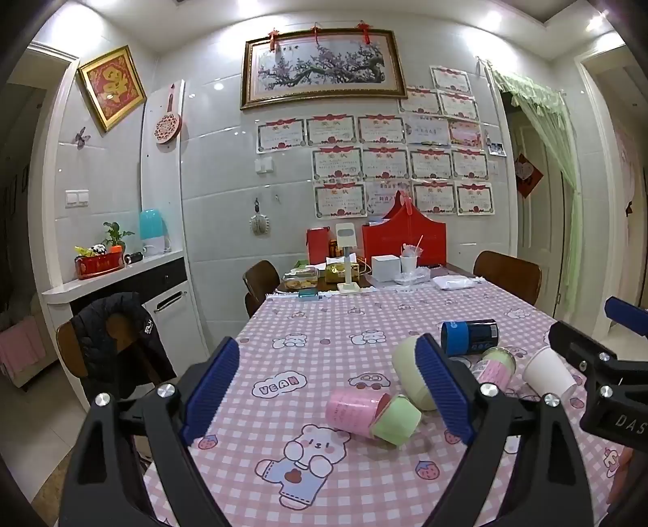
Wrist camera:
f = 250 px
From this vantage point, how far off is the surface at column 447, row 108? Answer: About 1.161 meters from the camera.
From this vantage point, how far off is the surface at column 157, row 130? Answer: About 1.151 meters from the camera.
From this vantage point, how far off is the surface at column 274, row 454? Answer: About 0.247 meters from the camera.
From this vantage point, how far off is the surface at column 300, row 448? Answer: About 0.259 meters from the camera.
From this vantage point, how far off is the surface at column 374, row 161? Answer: About 1.268 meters from the camera.
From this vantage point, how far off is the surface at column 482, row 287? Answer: About 0.770 meters from the camera.
